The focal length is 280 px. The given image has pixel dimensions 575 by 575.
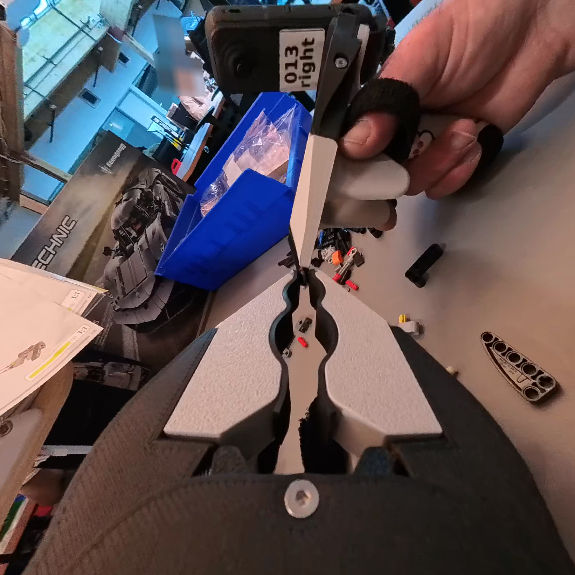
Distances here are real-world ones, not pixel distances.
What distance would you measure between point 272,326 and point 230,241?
0.339m

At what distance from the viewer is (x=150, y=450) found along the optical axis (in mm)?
60

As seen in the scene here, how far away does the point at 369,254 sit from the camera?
0.258 metres

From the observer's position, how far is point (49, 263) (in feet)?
1.348

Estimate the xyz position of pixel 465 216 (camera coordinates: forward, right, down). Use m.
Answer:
(0.198, 0.129, -0.051)

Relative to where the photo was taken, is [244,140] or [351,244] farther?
[244,140]

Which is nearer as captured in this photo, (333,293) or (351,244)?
(333,293)

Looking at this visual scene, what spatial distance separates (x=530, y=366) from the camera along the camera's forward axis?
12.8 centimetres

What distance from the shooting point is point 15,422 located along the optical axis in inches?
9.84

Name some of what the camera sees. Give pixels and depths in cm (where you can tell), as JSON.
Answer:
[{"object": "short black beam", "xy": [423, 265], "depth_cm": 19.8}, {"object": "small black Lego pin", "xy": [303, 275]}, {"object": "open instruction booklet", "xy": [22, 330], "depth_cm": 29.7}, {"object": "black perforated curved panel", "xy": [517, 367], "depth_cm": 13.1}, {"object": "grey desk", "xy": [550, 221], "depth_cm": 15.4}]

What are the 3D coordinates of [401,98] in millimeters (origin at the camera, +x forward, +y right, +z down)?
(138, 56, -91)

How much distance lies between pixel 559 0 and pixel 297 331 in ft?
0.895

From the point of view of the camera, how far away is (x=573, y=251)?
5.47 inches

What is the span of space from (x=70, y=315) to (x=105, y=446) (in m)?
0.302

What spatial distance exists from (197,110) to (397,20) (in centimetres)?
229.6

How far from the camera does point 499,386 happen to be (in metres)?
0.137

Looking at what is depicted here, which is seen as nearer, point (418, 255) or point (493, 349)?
point (493, 349)

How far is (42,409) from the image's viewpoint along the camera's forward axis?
0.887ft
